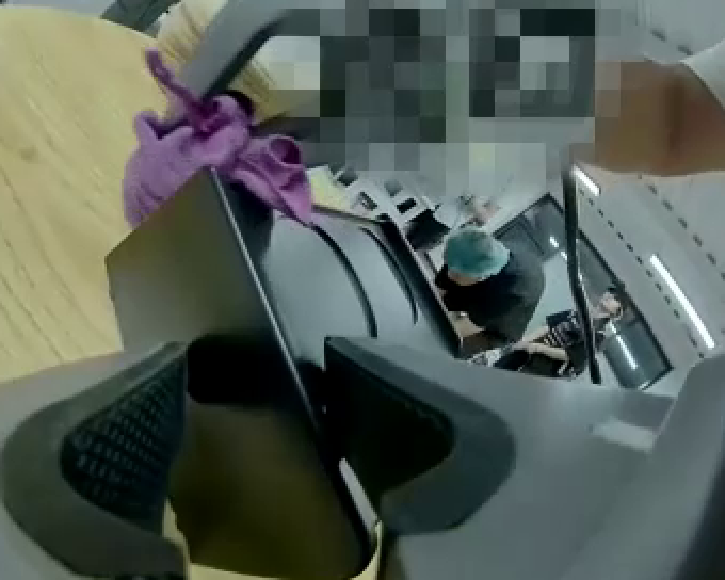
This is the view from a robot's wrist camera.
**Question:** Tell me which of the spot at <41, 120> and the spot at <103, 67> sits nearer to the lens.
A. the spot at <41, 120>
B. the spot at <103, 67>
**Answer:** A. the spot at <41, 120>

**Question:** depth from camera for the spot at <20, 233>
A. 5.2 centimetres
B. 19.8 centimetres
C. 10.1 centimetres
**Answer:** C. 10.1 centimetres

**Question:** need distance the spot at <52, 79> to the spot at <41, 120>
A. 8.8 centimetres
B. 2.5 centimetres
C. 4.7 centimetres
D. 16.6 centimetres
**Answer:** C. 4.7 centimetres

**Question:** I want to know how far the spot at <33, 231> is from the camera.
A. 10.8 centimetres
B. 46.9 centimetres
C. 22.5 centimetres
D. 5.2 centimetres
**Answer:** A. 10.8 centimetres

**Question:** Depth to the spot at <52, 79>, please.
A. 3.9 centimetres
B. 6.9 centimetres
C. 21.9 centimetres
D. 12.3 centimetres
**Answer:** D. 12.3 centimetres

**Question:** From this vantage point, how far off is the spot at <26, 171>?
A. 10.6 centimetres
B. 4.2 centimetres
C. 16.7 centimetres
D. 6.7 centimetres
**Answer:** A. 10.6 centimetres

